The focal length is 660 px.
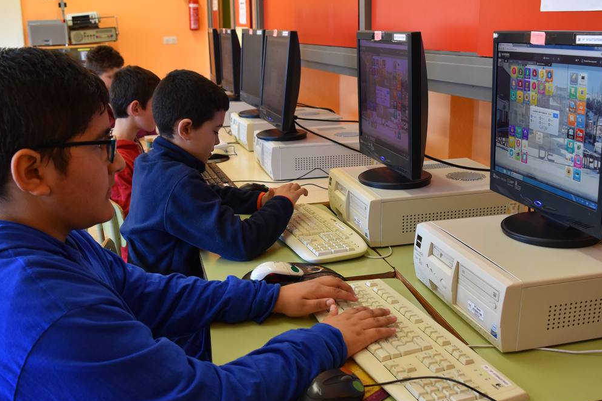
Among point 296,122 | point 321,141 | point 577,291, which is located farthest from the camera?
point 296,122

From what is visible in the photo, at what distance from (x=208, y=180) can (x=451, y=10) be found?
1042mm

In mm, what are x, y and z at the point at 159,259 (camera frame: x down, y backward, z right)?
(172, -1907, -415)

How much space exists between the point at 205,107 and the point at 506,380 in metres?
1.31

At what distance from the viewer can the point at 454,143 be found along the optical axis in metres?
2.51

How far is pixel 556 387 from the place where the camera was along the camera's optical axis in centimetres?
107

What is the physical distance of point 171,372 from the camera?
0.91 m

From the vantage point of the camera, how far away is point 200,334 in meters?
1.58

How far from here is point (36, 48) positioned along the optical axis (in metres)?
1.05

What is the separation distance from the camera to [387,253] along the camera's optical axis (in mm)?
1716

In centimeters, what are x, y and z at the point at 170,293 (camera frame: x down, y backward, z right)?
(20, -136, -27)

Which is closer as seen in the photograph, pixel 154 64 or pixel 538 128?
pixel 538 128

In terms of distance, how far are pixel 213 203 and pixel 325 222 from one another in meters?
0.33

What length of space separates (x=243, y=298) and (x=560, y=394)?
2.00ft

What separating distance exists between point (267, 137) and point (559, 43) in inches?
63.4

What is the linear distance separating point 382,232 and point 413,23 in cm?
109

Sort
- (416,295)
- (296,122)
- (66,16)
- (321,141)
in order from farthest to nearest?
(66,16)
(296,122)
(321,141)
(416,295)

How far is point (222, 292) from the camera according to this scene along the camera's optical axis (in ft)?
4.42

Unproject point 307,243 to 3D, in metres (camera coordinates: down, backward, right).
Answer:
(0.12, -1.74, 0.02)

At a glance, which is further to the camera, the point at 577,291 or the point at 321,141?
the point at 321,141

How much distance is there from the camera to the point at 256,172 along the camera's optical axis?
2723mm

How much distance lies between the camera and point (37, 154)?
927mm

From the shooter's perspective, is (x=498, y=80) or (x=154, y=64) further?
(x=154, y=64)
